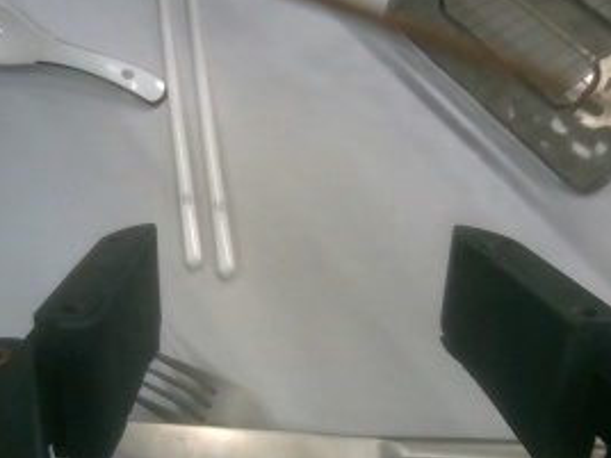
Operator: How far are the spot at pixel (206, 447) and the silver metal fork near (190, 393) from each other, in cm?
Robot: Roughly 2 cm in a straight line.
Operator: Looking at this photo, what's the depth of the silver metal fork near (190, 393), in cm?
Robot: The camera is 19 cm from the silver metal fork near (190, 393).
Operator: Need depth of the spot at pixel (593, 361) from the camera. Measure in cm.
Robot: Roughly 7 cm.
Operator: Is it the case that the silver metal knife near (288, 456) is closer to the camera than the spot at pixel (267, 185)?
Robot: yes
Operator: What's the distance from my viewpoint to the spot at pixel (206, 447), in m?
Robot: 0.18 m or so.
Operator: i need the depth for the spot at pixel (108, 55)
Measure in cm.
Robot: I'd estimate 26 cm.
